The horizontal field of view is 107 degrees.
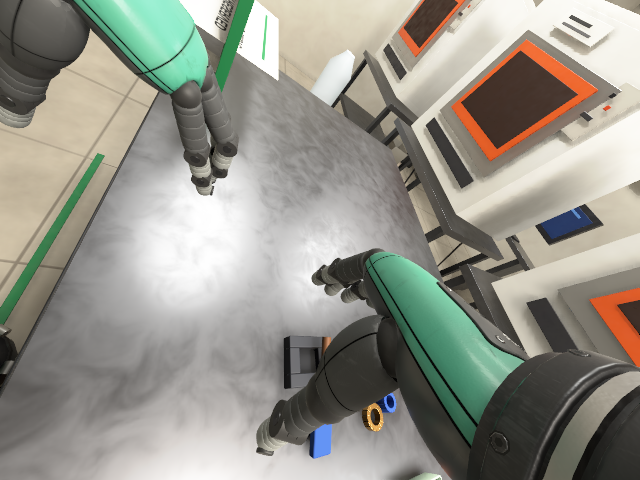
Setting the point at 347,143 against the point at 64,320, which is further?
the point at 347,143

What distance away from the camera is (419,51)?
2.155 meters

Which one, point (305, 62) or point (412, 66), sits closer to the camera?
point (412, 66)

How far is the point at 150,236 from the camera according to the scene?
383 millimetres

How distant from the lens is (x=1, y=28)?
0.104 meters

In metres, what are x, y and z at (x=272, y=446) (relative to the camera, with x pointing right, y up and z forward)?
(-0.026, -0.112, 0.128)

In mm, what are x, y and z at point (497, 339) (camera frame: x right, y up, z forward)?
(56, -32, 75)

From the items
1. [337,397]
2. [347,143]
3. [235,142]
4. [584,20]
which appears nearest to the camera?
[337,397]

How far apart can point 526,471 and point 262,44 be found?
2.706 ft

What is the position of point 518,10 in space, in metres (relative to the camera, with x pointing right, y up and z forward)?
(1.531, 1.770, 1.820)

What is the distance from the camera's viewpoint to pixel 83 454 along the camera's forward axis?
0.244 metres

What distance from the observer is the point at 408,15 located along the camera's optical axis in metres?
2.443

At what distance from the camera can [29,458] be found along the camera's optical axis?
0.738 ft

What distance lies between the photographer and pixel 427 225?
363.0cm

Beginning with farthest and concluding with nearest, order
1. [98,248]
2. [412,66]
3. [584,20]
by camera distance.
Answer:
1. [412,66]
2. [584,20]
3. [98,248]

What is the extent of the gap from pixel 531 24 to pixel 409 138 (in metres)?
0.891

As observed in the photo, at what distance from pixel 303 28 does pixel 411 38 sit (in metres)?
1.674

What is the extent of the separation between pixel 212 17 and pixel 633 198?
4735 millimetres

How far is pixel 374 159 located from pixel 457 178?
2.490ft

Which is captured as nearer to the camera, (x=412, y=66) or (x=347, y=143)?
(x=347, y=143)

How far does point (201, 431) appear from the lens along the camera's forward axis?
0.307 meters

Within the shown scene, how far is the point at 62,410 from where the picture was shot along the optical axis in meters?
0.250

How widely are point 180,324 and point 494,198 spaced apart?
5.543ft
